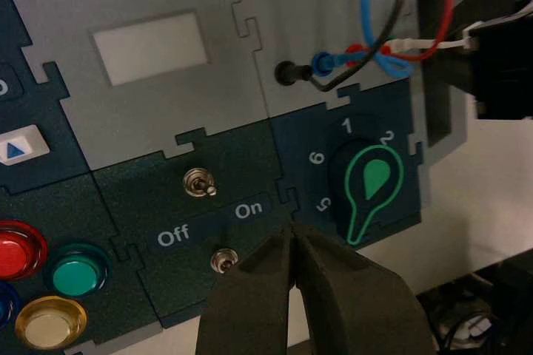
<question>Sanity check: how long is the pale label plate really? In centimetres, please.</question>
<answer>About 4.9 cm</answer>
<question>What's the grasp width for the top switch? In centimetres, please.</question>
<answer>About 1.8 cm</answer>
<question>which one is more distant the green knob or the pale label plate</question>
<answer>The green knob</answer>
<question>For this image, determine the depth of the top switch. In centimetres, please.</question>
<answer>About 18.1 cm</answer>
